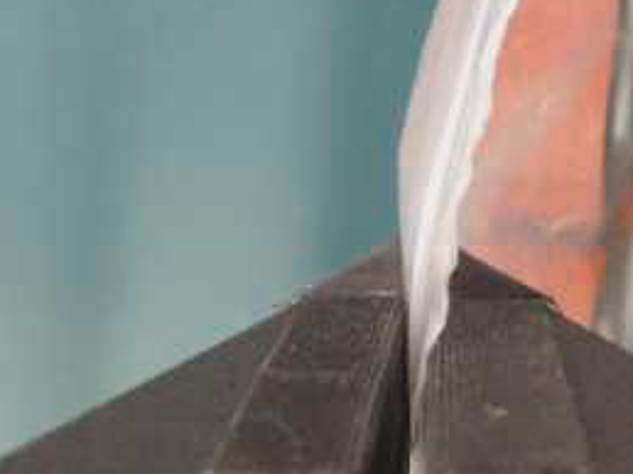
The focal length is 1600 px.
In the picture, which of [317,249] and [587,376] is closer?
[587,376]

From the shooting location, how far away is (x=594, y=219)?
22.3 cm

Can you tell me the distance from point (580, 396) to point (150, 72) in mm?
245

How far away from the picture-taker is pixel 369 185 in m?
0.333

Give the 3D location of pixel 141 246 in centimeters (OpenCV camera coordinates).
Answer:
(-3.8, 0.2, 34.7)

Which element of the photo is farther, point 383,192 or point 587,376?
point 383,192

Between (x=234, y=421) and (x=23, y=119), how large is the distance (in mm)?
255

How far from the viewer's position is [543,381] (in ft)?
0.352

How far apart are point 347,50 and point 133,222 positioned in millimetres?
60

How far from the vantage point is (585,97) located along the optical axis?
0.719 feet

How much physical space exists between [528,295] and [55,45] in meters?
0.230

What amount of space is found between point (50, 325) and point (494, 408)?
0.861 feet

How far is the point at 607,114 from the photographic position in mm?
221

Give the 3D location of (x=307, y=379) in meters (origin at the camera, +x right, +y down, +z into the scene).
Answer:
(-0.001, 0.010, 0.111)

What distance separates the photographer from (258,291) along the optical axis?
343 mm

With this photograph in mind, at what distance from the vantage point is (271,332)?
0.401ft

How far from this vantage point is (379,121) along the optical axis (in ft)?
1.084

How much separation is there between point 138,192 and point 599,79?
0.487 feet

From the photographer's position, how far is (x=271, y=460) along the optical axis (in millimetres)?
96

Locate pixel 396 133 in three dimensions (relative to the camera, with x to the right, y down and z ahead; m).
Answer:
(0.017, -0.021, 0.330)
